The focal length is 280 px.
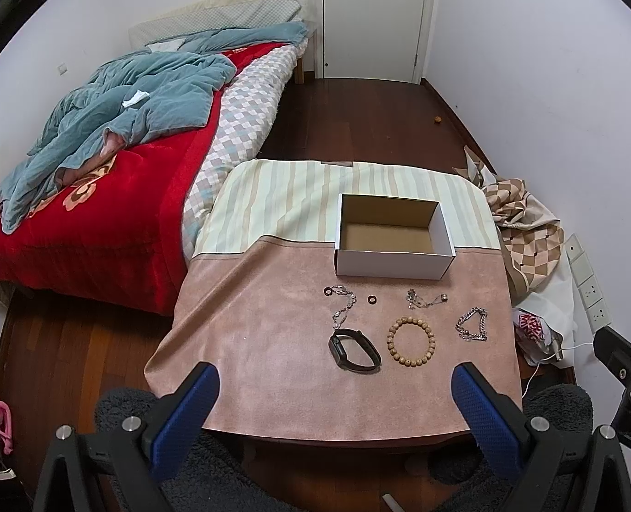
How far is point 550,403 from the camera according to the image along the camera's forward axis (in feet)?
0.904

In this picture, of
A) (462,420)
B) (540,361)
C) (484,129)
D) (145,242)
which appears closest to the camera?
(462,420)

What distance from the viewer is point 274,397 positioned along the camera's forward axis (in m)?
0.343

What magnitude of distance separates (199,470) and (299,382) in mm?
182

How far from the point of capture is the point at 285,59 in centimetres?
119.1

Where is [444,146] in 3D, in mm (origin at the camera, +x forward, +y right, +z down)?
(1464, 753, -673)

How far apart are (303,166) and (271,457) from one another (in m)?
0.756

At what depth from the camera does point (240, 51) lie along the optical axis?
127.9cm

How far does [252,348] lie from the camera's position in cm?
38.4

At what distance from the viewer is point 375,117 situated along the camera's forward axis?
164.8 centimetres

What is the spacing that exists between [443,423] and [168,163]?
2.428 feet

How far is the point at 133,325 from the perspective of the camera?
87.3cm

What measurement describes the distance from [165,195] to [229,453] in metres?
0.481

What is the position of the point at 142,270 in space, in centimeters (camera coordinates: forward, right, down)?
(56.7, -40.3, 2.6)

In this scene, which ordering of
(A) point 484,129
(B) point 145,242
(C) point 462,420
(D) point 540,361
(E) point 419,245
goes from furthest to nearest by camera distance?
(A) point 484,129 → (D) point 540,361 → (B) point 145,242 → (E) point 419,245 → (C) point 462,420

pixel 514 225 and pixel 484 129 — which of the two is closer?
pixel 514 225

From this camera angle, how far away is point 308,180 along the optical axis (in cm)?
57.9

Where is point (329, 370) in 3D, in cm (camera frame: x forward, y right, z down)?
(36.2, 1.8, 15.7)

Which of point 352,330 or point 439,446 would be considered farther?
point 439,446

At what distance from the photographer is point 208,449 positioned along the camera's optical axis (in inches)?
11.05

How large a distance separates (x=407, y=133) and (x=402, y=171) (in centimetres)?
114.3

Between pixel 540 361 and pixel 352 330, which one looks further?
pixel 540 361

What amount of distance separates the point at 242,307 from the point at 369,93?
6.771 feet
